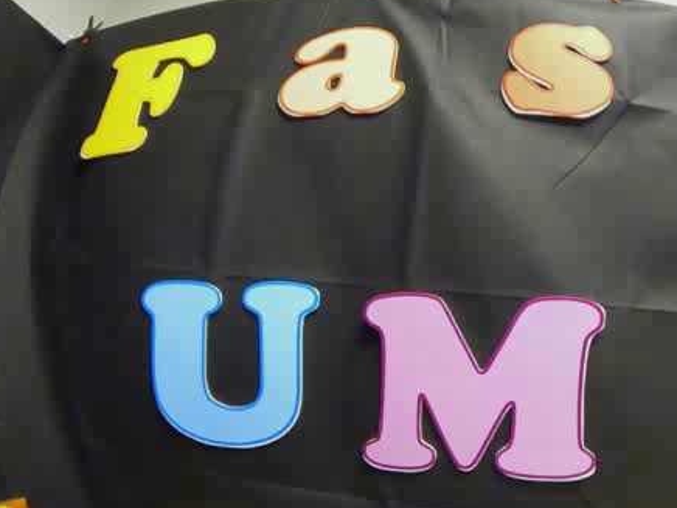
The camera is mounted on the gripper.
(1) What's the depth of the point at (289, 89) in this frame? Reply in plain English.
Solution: Close to 92.9 centimeters.
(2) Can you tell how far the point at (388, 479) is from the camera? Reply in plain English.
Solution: About 69.2 centimeters from the camera.
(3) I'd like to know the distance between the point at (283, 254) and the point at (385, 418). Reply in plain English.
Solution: Approximately 34.1 centimeters.
